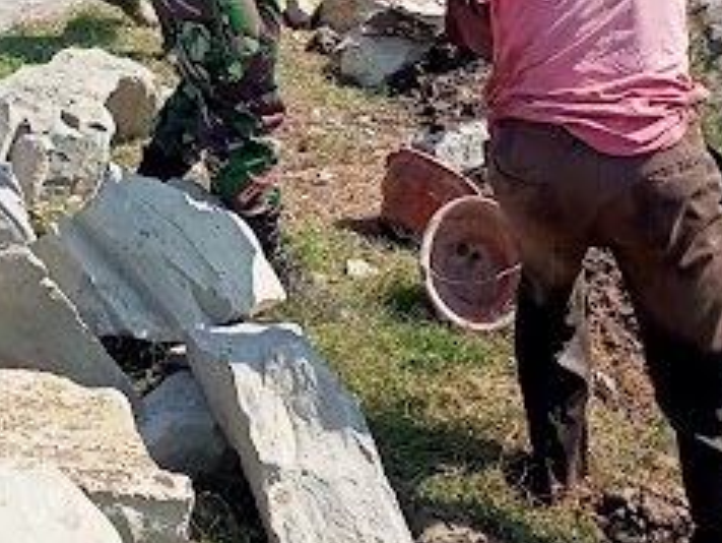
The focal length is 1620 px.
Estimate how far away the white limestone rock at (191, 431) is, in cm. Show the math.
Opposite edges: (167, 375), (216, 476)
Actual span ≈ 24.5 cm
Span in the image = √((216 - 167)² + (476 - 375)²) = 112 px
Distance from the camera = focal length × actual span / span in the image = 1620 × 24.5 / 112 = 354.4 cm
